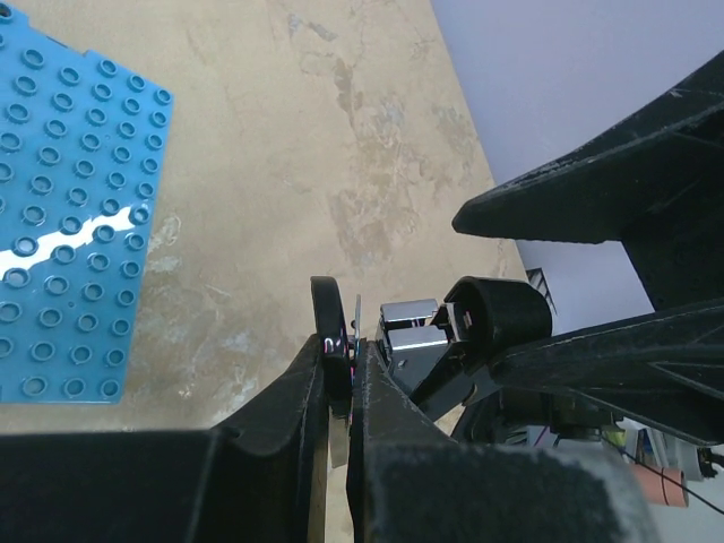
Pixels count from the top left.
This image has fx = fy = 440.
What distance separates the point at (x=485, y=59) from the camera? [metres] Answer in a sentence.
In this image, the depth of the point at (x=485, y=59) is roughly 0.664 metres.

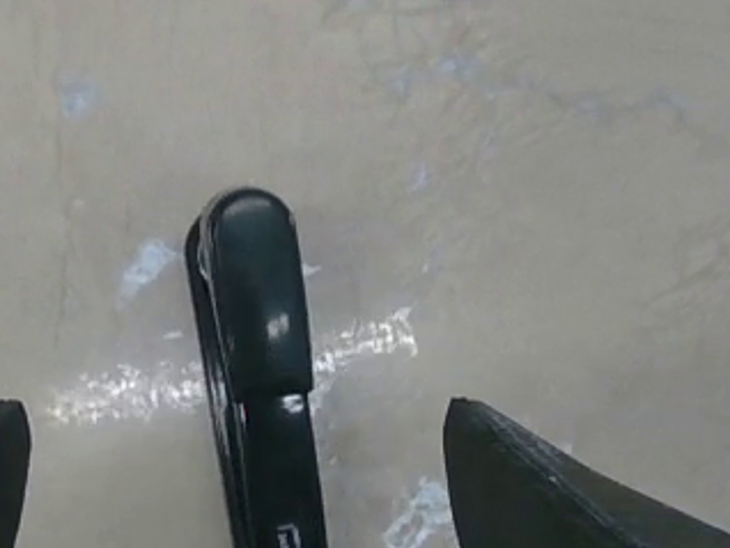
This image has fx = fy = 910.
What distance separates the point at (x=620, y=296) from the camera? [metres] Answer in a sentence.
In this image, the depth of the point at (x=620, y=296) is roughly 0.363 metres.

